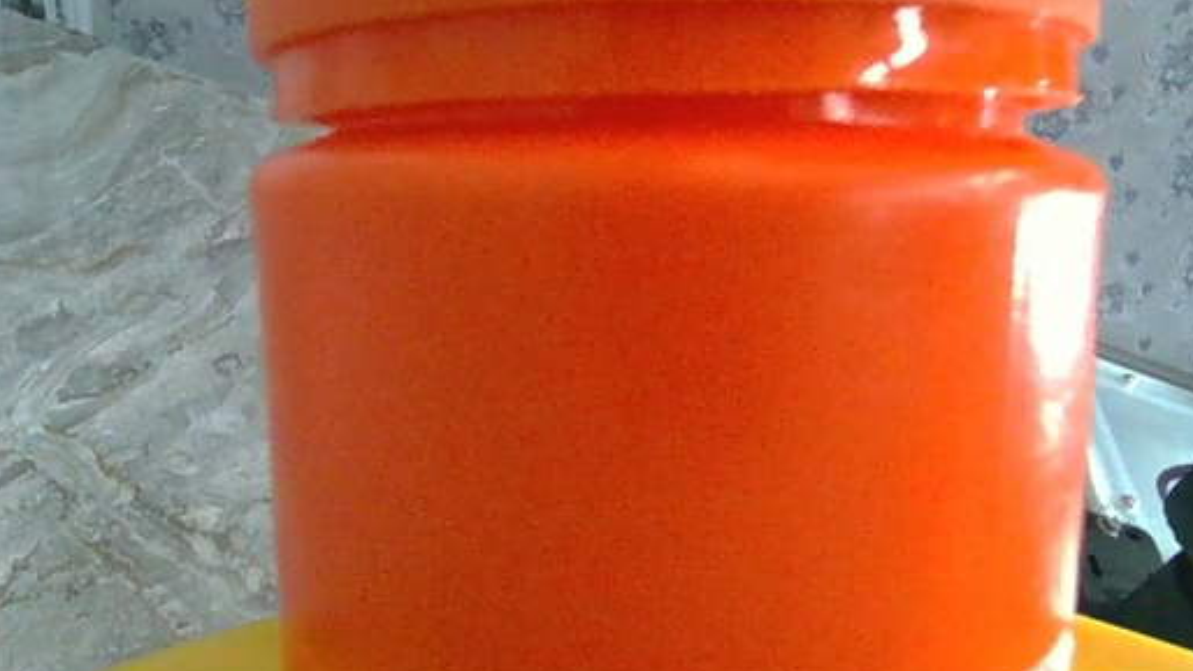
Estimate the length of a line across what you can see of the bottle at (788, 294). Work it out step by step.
Real span ≈ 5.4 cm
Opposite edges: (261, 294), (1098, 294)
Span in the image = 1098 - 261 = 837 px
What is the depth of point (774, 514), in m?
0.05
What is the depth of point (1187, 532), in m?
0.43
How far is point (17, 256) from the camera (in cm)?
43.9
